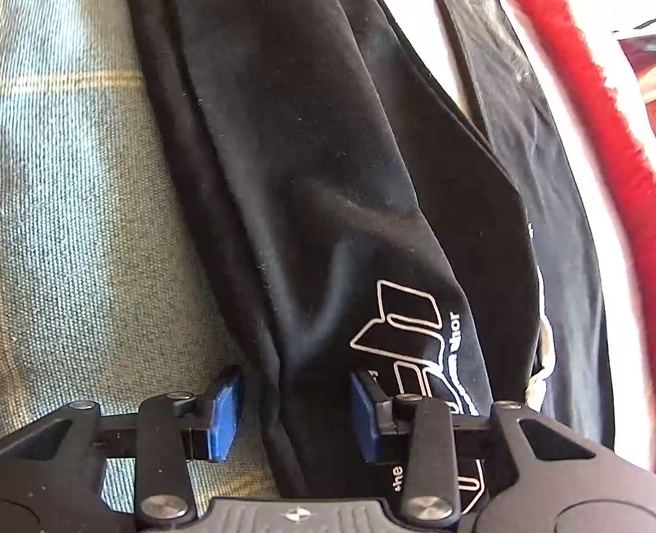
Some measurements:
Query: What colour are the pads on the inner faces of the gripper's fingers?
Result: Blue
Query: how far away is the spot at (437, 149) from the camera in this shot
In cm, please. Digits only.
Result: 24.3
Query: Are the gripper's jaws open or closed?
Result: Open
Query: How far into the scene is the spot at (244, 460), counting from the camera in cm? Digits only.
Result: 13.8
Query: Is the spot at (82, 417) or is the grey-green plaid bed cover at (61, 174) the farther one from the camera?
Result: grey-green plaid bed cover at (61, 174)
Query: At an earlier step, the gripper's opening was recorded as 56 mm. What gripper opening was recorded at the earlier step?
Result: 56 mm
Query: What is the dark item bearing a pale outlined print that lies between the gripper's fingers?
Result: It is a piece of dark fabric, apparently a garment, with a printed design.
